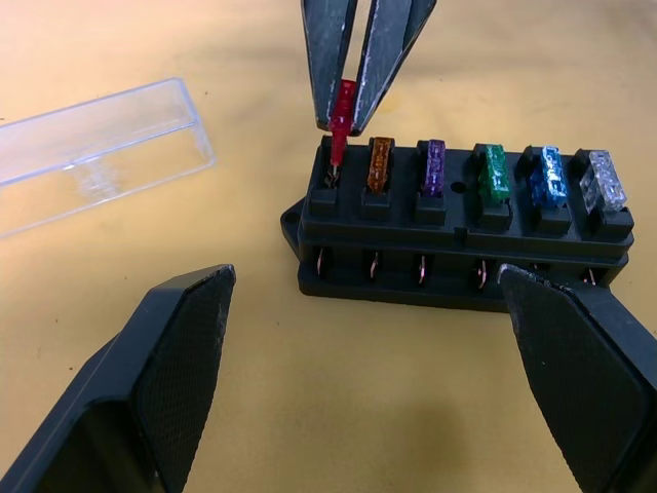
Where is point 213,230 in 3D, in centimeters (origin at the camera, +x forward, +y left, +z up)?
(15.3, 4.4, 0.6)

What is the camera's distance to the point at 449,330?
129 millimetres

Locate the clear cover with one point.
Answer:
[86, 155]

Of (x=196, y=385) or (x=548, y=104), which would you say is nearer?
(x=196, y=385)

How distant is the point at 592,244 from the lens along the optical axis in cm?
11.6

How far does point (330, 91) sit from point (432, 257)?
0.190 ft

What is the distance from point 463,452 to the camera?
104 millimetres

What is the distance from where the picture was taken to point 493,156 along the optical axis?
0.413 feet

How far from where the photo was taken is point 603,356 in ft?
0.211

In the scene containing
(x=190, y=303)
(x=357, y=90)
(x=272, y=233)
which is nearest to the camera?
(x=190, y=303)

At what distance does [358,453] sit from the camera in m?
0.107

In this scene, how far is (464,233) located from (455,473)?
0.215 ft

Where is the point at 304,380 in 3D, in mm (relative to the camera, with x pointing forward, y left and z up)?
(118, 7, -39)

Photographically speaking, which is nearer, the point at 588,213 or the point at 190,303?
the point at 190,303

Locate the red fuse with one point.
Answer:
(341, 116)

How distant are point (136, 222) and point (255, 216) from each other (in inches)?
1.84

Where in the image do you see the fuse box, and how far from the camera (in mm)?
(462, 231), 122 mm

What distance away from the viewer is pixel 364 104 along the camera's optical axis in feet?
0.337

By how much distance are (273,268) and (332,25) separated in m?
0.079

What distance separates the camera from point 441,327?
5.10 inches
